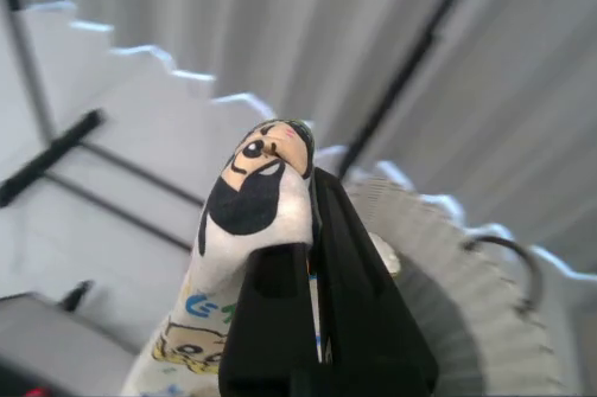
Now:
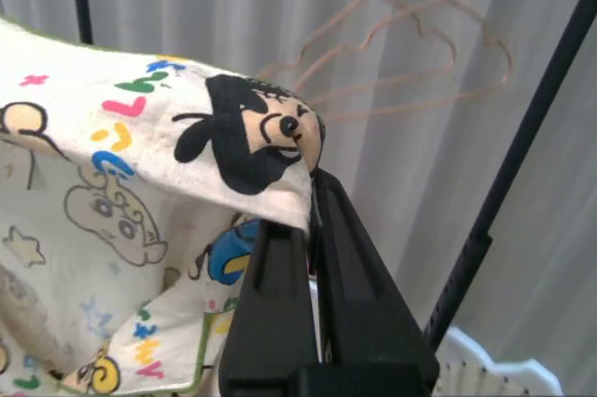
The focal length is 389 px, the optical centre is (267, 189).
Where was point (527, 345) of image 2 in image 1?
[445, 181]
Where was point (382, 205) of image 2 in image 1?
[343, 22]
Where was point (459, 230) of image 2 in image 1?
hidden
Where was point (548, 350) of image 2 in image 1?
[462, 187]
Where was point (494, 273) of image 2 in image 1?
[436, 110]
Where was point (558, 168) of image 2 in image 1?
[534, 1]
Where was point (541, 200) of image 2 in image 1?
[504, 37]
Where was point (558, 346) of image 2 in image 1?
[470, 184]
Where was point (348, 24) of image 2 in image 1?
out of view
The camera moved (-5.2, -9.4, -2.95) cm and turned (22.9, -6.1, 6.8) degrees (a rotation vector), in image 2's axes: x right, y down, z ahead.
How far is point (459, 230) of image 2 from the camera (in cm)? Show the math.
Same point in image 1: hidden, so can't triangulate
Depth by eye ≈ 110.7 cm
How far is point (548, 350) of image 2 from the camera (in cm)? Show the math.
Same point in image 1: (462, 187)
Lens distortion: too large to triangulate
Depth by eye ≈ 116.6 cm
